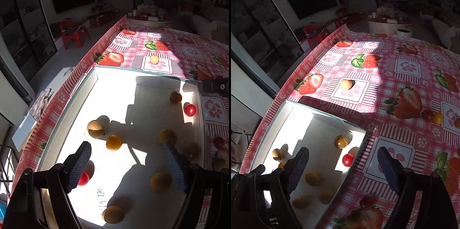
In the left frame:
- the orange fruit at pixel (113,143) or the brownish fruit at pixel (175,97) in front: the orange fruit
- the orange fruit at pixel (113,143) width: 2.0 cm
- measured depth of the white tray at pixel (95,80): 23.9 cm
